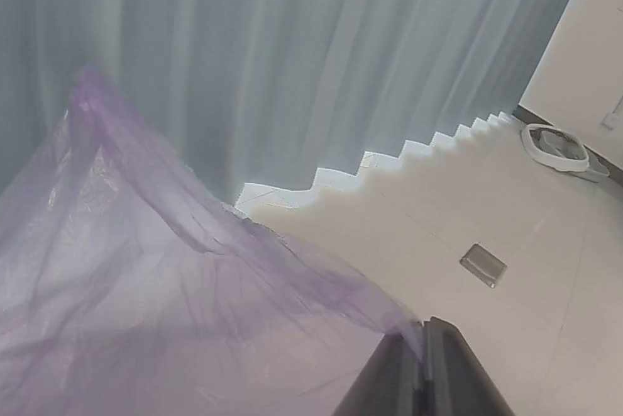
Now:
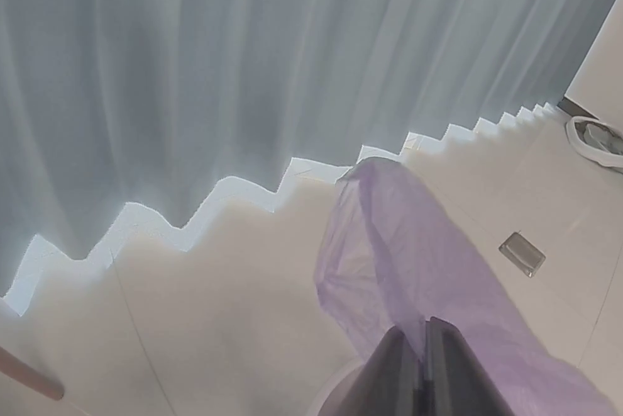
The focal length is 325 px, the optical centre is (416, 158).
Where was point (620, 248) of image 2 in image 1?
[581, 251]
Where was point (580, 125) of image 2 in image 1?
[535, 132]
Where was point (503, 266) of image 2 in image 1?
[464, 279]
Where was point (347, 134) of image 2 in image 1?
[301, 157]
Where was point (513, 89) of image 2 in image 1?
[467, 101]
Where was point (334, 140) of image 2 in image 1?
[288, 163]
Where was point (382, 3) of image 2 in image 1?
[330, 22]
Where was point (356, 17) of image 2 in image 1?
[304, 37]
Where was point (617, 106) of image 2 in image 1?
[570, 112]
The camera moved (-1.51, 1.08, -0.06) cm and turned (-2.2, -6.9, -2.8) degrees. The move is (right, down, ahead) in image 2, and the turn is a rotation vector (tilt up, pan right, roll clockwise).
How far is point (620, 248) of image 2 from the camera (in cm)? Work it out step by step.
Same point in image 1: (581, 251)
Lens distortion: too large to triangulate
Depth ≈ 105.4 cm
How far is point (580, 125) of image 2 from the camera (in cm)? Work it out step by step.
Same point in image 1: (535, 132)
Lens distortion: too large to triangulate
Depth ≈ 187.4 cm
